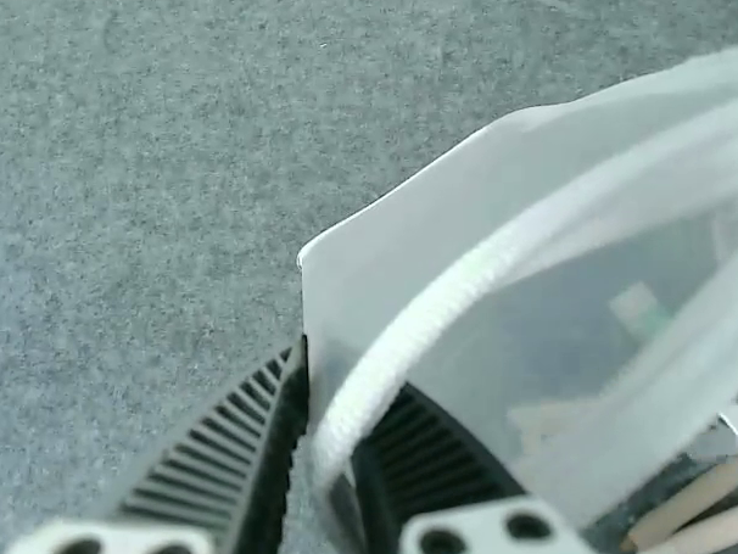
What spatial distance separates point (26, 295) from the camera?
1.068ft

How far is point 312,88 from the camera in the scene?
0.352m

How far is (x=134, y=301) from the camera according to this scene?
31.4cm

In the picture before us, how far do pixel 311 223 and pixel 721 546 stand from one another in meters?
0.248

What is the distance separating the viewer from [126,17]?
39.1 centimetres

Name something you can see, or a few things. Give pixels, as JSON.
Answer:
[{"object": "translucent pouch", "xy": [524, 230]}]

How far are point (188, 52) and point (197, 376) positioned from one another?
22.0 centimetres

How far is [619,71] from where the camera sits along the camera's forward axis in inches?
12.80

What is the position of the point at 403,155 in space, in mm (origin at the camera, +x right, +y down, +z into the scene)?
(21, -72, 327)

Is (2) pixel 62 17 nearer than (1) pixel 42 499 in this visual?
No

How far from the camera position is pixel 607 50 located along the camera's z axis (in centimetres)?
33.0

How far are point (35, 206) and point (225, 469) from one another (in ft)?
1.080

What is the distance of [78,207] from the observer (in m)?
0.343

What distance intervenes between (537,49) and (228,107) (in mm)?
195

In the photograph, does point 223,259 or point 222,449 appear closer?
point 222,449

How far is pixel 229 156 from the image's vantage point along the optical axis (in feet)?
1.122

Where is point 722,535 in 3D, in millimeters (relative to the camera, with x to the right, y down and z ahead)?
(146, 106, 224)

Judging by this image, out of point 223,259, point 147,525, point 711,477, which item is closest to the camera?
point 147,525
